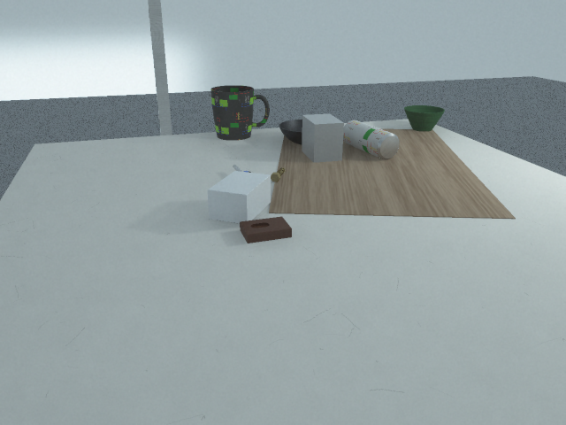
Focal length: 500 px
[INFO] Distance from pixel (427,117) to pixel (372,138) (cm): 25.6 cm
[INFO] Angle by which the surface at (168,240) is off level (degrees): 0°
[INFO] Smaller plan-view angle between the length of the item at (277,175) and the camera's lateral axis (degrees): 72°
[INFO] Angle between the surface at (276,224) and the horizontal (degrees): 0°
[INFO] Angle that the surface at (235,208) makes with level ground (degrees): 90°
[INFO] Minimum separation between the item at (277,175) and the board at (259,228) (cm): 17.1 cm
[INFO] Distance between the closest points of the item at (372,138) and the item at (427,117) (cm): 16.2 cm
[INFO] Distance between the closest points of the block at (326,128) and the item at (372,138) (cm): 3.7 cm
